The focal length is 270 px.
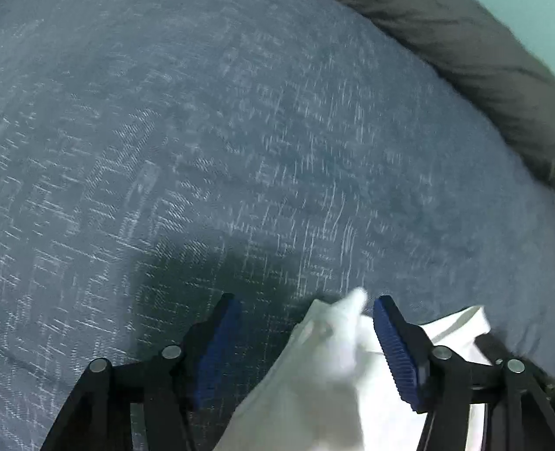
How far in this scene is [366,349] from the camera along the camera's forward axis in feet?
0.530

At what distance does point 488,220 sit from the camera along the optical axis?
302mm

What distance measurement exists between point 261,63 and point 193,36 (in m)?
0.072

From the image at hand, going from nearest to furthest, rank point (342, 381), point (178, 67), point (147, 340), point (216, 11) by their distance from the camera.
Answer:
1. point (147, 340)
2. point (342, 381)
3. point (178, 67)
4. point (216, 11)

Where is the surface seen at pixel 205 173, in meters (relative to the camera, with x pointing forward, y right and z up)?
(0.162, -0.045, 0.031)

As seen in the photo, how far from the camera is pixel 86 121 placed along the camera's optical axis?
0.456 feet

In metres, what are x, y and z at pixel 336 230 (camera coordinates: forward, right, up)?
(0.186, 0.041, -0.004)

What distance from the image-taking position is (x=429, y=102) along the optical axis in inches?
13.30

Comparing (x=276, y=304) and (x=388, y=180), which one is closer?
(x=276, y=304)

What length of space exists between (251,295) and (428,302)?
15.5 centimetres

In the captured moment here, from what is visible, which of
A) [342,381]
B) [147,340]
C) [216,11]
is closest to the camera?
[147,340]

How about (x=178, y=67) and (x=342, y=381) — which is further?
(x=178, y=67)

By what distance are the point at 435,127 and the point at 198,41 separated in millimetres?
315

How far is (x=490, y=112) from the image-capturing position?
44.4 centimetres

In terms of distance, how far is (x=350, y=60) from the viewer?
28.1 centimetres

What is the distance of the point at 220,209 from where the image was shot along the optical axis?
15.8 cm

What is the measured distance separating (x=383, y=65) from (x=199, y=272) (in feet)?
1.170

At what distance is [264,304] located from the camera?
149mm

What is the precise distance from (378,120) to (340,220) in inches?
5.44

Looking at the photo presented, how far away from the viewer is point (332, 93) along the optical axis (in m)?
0.240

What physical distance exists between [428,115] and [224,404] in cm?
39.6

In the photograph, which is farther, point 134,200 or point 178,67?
point 178,67

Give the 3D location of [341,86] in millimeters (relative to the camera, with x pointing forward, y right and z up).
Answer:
(251, 63, 144)
